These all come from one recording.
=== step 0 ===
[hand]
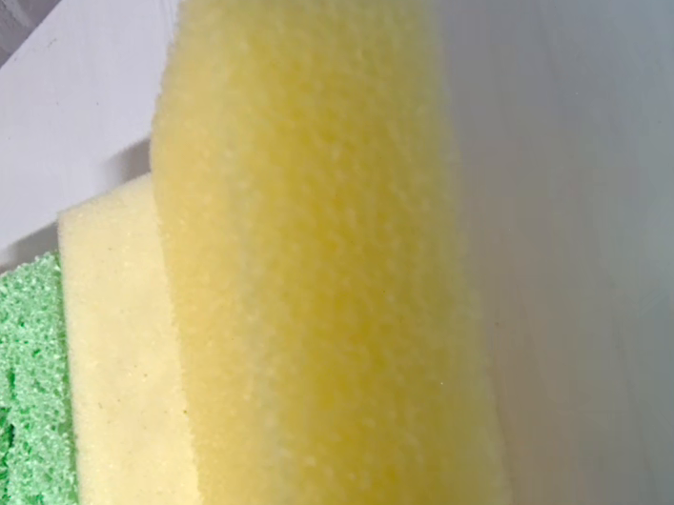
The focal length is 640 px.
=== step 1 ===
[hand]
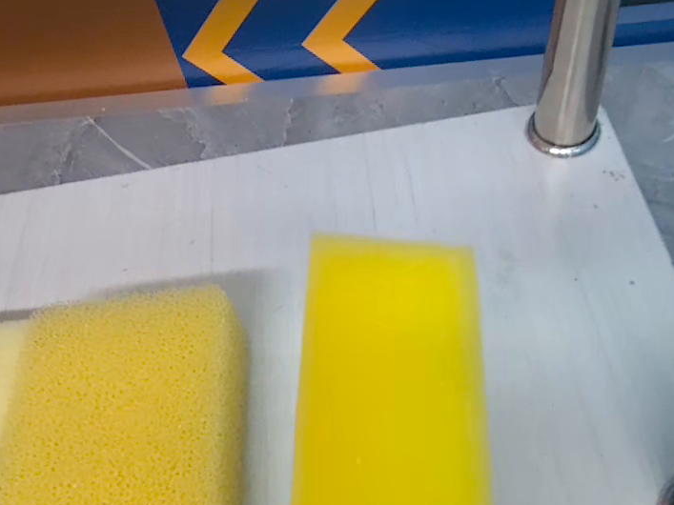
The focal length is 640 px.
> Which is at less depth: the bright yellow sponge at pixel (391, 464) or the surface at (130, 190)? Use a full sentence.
Of the two, the bright yellow sponge at pixel (391, 464) and the surface at (130, 190), the one nearest the camera is the bright yellow sponge at pixel (391, 464).
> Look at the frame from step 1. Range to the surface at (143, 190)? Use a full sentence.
Along the camera's viewing axis, the surface at (143, 190) is 29.4cm out.
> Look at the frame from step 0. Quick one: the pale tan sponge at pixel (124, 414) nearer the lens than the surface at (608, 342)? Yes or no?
no
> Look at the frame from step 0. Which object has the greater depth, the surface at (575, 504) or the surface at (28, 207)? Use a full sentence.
Comparing the surface at (28, 207) and the surface at (575, 504), the more distant object is the surface at (28, 207).
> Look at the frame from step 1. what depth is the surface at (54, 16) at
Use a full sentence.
Judging by eye, the surface at (54, 16) is 44.7cm from the camera.
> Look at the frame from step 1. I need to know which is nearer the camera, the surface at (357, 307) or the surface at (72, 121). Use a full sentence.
The nearer to the camera, of the surface at (357, 307) and the surface at (72, 121), is the surface at (357, 307).
